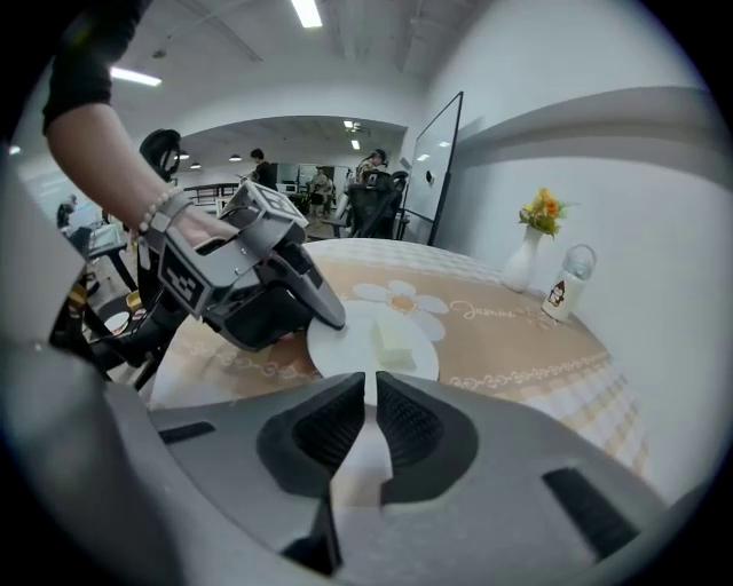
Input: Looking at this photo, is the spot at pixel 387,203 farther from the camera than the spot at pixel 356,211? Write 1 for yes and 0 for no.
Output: 0
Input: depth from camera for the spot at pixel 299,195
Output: 3.76 metres
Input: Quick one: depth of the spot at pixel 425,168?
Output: 1.23 metres
